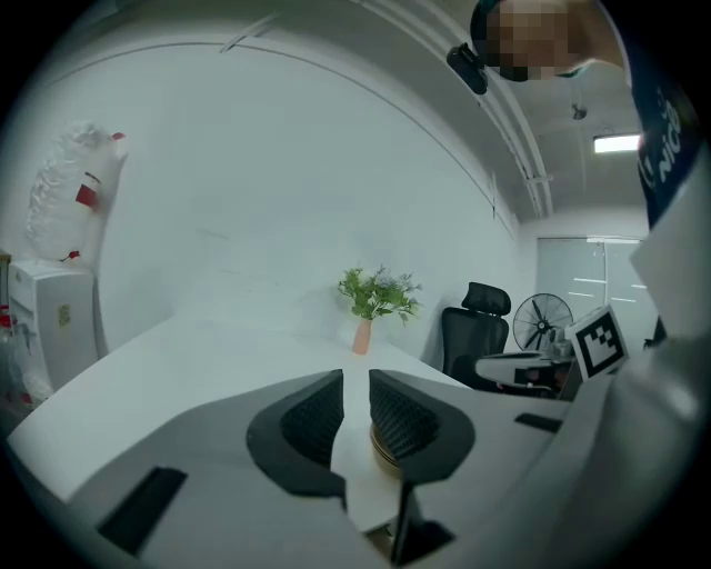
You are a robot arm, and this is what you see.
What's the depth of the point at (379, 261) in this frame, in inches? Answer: 30.4
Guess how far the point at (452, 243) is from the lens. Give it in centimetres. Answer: 104.5
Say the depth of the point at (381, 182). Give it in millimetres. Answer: 747
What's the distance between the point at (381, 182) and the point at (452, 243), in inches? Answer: 25.9
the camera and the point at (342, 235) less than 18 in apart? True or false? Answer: False
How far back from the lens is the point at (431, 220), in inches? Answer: 36.5
